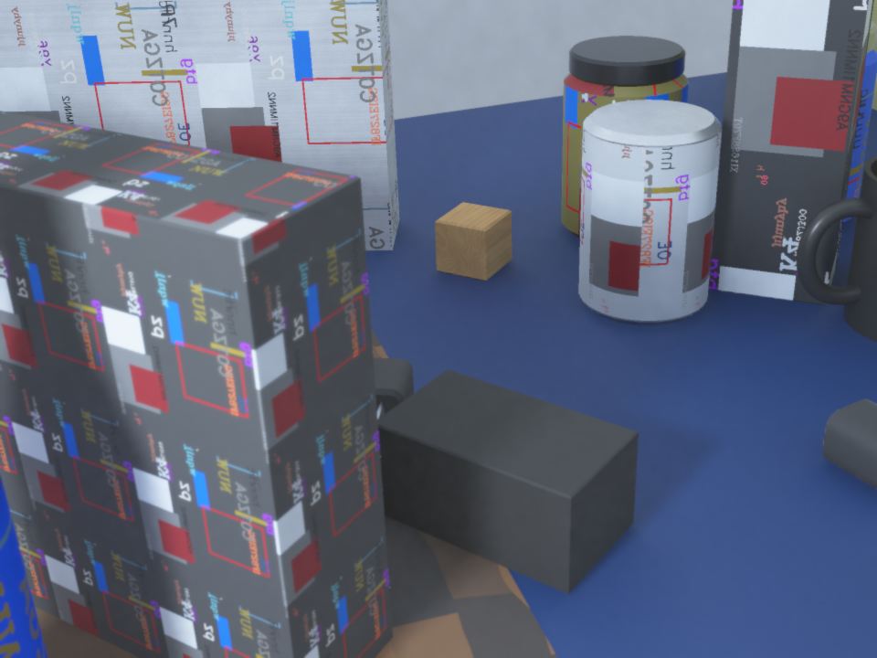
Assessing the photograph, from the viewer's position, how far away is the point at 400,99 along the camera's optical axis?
3141mm

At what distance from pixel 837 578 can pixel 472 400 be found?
0.16 m

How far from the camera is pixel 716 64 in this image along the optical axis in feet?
10.57

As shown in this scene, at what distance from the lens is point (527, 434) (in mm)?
451

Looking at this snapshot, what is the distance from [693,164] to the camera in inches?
23.13

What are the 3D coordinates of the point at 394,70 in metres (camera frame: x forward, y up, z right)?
(3.103, 0.711, -0.122)

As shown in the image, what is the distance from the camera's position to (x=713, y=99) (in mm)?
1016

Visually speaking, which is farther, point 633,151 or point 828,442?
point 633,151

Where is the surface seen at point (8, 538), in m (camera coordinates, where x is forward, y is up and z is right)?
(0.313, -0.058, -0.120)

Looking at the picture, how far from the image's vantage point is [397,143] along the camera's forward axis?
36.85 inches

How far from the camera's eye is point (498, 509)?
438mm

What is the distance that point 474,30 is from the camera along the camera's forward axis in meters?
3.08

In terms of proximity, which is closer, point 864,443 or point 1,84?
point 864,443

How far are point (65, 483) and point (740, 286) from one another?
1.367 ft

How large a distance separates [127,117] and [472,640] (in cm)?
43.3

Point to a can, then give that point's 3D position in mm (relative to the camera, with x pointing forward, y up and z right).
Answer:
(648,210), at (596, 63, 111)

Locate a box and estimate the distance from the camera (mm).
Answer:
(509,477), 427 mm

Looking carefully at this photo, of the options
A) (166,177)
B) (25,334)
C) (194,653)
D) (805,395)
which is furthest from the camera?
(805,395)

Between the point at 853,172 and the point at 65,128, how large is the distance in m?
0.52
